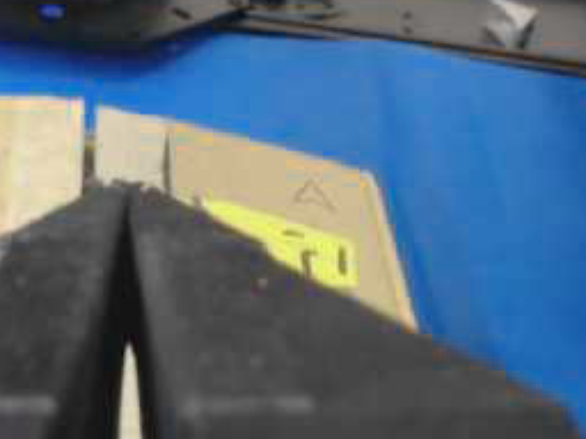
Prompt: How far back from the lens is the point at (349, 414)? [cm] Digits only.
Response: 9.5

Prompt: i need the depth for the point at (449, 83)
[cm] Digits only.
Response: 83.3

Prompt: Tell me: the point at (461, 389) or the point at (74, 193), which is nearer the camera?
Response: point at (461, 389)

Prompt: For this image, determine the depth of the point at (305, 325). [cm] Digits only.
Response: 11.3

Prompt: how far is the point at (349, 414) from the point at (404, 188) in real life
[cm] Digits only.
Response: 63.7

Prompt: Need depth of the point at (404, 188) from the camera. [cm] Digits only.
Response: 73.0

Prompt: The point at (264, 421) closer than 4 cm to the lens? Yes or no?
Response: No

